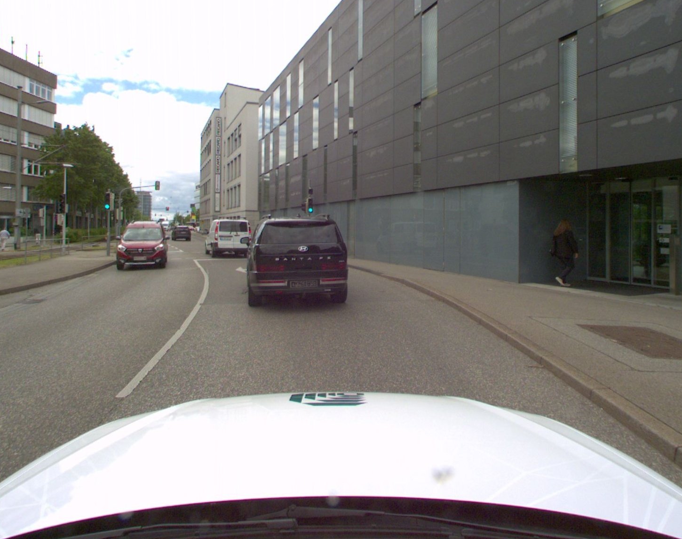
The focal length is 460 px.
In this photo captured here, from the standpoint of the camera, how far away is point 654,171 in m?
11.6

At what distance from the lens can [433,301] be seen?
9.01m

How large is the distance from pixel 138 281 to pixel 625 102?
41.4 feet

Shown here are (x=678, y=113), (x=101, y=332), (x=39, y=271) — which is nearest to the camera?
(x=101, y=332)

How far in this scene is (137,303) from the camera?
9.27 meters

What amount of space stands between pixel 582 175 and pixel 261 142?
3282 cm

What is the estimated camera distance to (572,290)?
10999mm

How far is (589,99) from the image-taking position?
10.0 metres

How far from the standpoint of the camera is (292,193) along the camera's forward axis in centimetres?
3135

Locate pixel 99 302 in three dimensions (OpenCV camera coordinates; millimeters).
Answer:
(-5089, 662, 9470)

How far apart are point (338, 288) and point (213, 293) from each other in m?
3.77

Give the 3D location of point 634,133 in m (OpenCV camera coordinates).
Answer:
(5.88, -2.72, 9.20)

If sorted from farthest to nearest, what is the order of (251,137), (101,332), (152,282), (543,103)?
(251,137) > (152,282) > (543,103) > (101,332)

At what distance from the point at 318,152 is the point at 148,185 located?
29.8 metres

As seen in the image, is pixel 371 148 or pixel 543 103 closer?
pixel 543 103

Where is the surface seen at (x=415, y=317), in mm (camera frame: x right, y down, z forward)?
(1183, 738, 7585)

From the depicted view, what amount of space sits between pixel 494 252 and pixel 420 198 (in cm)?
422

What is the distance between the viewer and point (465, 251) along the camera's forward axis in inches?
571

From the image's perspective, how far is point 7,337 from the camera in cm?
657

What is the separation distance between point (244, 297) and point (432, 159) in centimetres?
895

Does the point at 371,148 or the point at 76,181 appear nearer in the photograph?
the point at 371,148

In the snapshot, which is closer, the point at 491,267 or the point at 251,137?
the point at 491,267

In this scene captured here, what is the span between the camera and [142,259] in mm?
16916
